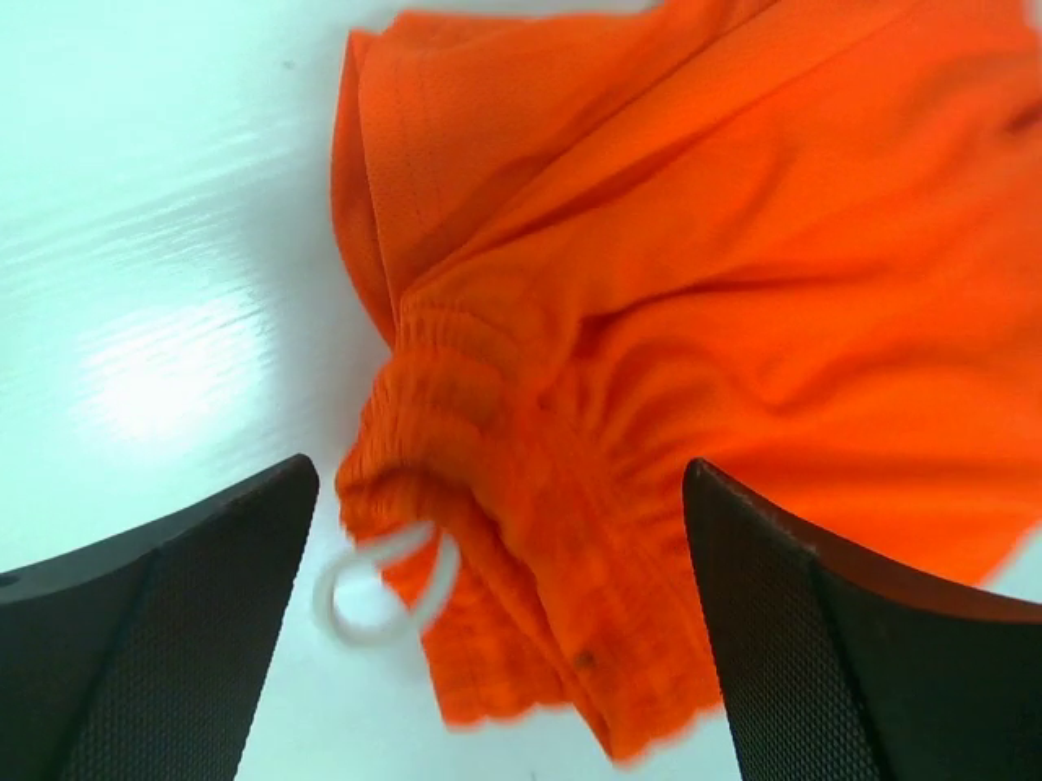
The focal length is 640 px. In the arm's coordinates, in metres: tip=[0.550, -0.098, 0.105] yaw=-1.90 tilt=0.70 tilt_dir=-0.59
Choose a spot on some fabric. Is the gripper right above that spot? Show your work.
Fabric: at (725, 231)
Where the gripper would land: (470, 422)
Offset right in the picture ~ 0.087 m
Offset up in the picture ~ 0.056 m
Picture right, in the arm's axes = (cos(yaw), sin(yaw)) = (cos(-1.90), sin(-1.90)) = (-0.323, -0.946)
Picture up, in the arm's axes = (-sin(yaw), cos(yaw)) = (0.946, -0.323)
Move = offset right * picture right + offset up * picture up = 0.087 * (-0.323, -0.946) + 0.056 * (0.946, -0.323) = (0.025, -0.100) m
Target = tip + move = (0.550, -0.098) + (0.025, -0.100) = (0.575, -0.198) m
Length of the move = sqrt(0.025**2 + (-0.100)**2) = 0.103 m
Lined up (within 0.02 m)? 0.103 >= 0.02, so no
